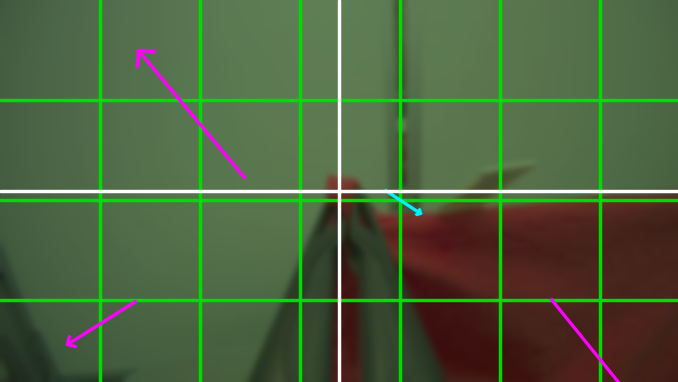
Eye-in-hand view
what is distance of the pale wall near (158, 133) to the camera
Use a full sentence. From the viewpoint of this photo, the pale wall near (158, 133) is 57.2 centimetres away.
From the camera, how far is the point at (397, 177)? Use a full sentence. From the viewpoint of this photo, the point at (397, 177) is 64.9 centimetres away.
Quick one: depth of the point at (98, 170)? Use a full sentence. Along the camera's viewing axis, the point at (98, 170) is 57.4 centimetres out.
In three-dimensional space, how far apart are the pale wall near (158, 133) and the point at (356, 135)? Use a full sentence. The distance separating the pale wall near (158, 133) and the point at (356, 135) is roughly 44.9 centimetres.
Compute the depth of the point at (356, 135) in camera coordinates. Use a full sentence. The estimated depth of the point at (356, 135) from the camera is 61.8 centimetres.
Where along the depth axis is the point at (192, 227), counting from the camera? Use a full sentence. The distance from the camera to the point at (192, 227) is 62.5 centimetres.
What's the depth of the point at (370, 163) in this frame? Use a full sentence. The point at (370, 163) has a depth from the camera of 63.6 centimetres.
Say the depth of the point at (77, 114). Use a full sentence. Seen from the camera, the point at (77, 114) lies at a depth of 54.3 centimetres.
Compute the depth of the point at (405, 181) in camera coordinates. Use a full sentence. The distance from the camera to the point at (405, 181) is 65.5 centimetres.
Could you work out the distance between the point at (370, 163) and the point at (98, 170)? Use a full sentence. The point at (98, 170) lies at a distance from the point at (370, 163) of about 63.3 centimetres.
